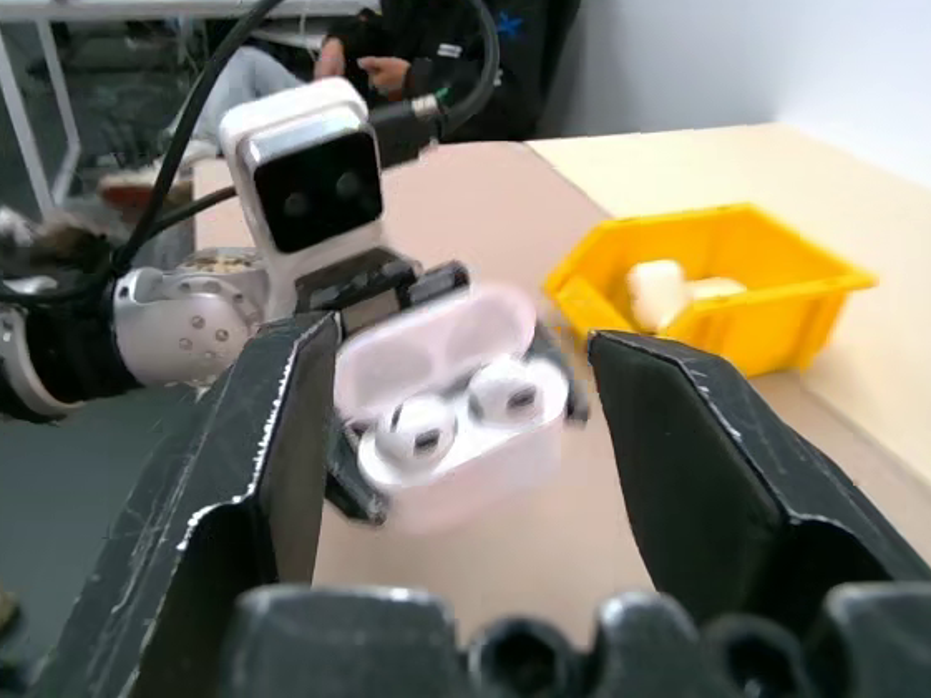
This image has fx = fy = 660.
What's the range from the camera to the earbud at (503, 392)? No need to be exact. 17 cm
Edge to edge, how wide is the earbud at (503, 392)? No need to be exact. 2 cm
